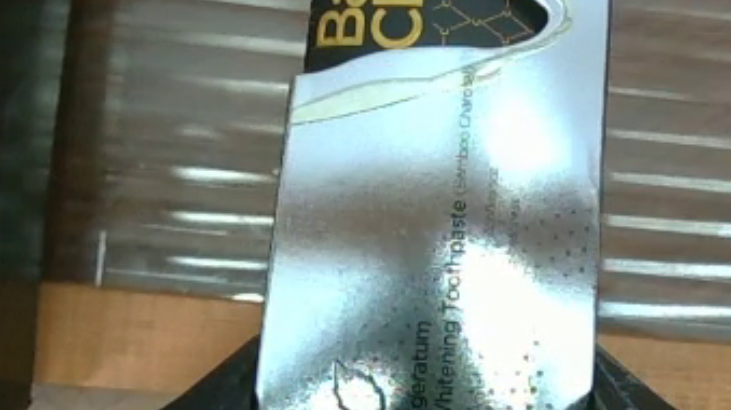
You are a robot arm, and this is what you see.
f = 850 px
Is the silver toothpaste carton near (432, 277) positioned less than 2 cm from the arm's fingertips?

no

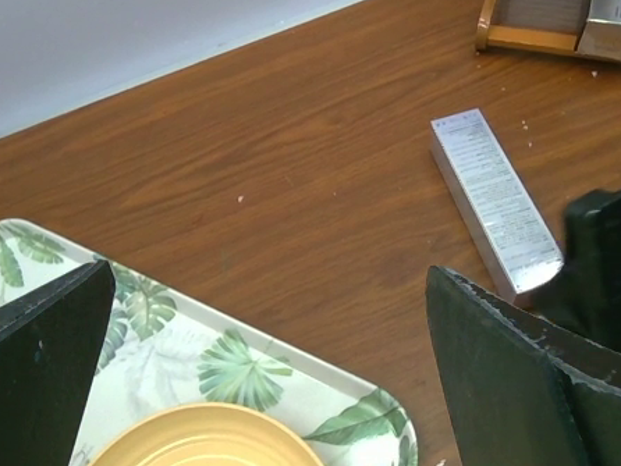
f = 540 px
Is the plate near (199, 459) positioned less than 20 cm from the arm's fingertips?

no

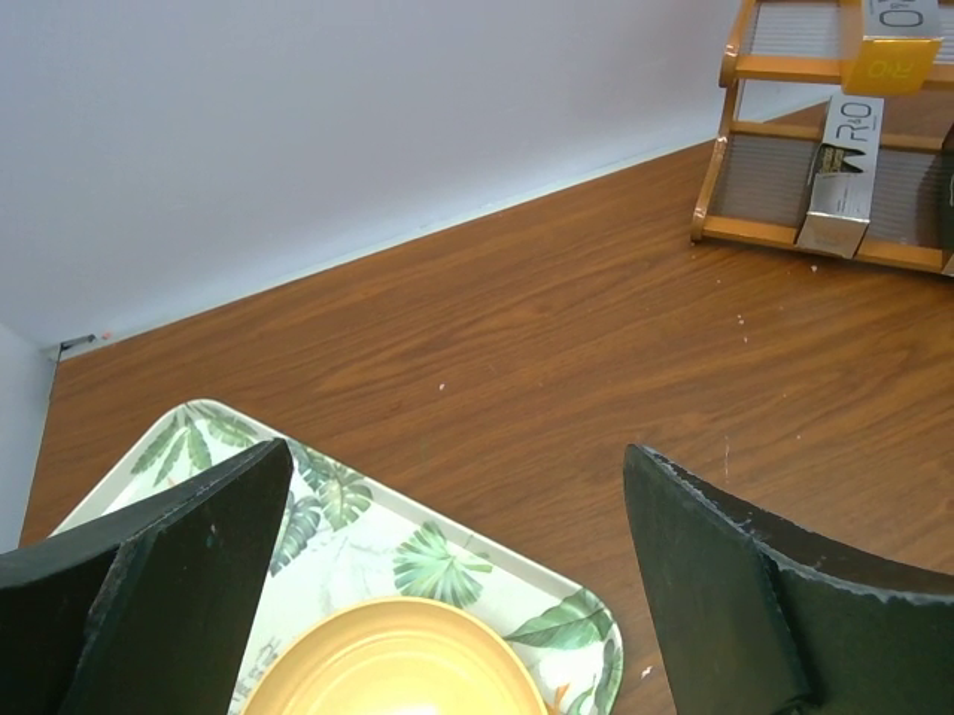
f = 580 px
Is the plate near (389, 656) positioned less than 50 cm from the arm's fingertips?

yes

